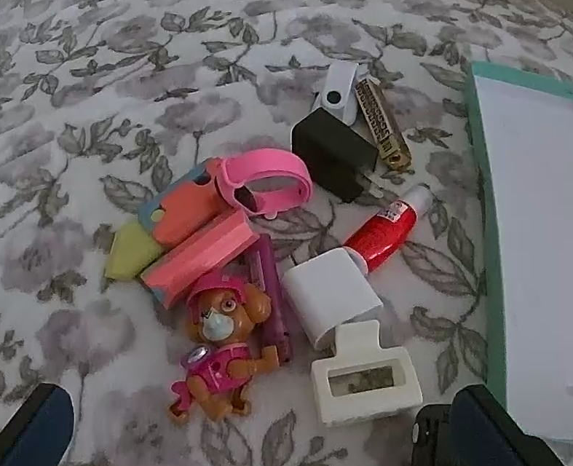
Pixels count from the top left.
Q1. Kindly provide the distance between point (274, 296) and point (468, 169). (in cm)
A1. Approx. 17.9 centimetres

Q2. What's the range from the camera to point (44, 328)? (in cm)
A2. Approx. 25.3 centimetres

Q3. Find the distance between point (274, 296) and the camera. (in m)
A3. Approx. 0.249 metres

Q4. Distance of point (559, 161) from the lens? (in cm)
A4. Approx. 31.3 centimetres

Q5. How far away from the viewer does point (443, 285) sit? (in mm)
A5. Approx. 264 millimetres

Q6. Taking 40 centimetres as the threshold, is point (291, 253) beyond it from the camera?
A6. No

